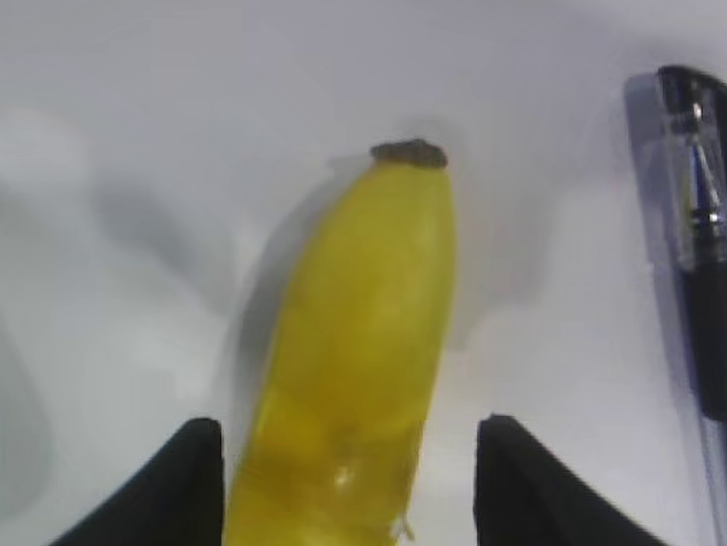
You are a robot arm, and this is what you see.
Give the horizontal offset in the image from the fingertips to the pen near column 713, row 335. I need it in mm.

Right: 70mm.

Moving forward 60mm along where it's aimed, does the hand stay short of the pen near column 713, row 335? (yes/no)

No.

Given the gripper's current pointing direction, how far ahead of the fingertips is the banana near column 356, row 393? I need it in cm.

Roughly 0.9cm.

